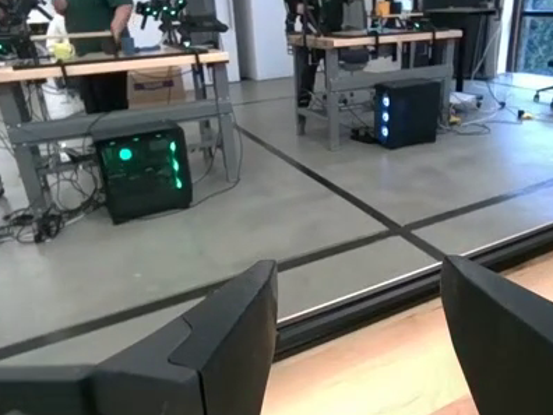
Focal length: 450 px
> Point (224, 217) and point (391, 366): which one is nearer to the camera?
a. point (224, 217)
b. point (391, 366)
b. point (391, 366)
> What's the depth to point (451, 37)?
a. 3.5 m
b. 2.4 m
a. 3.5 m
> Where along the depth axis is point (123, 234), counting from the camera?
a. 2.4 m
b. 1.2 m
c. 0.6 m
a. 2.4 m
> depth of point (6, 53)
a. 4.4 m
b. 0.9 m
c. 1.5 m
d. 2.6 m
d. 2.6 m
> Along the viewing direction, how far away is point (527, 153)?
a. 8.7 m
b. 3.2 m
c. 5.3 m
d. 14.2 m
b. 3.2 m
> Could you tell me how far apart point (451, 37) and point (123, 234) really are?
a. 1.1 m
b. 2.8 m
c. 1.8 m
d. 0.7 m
b. 2.8 m
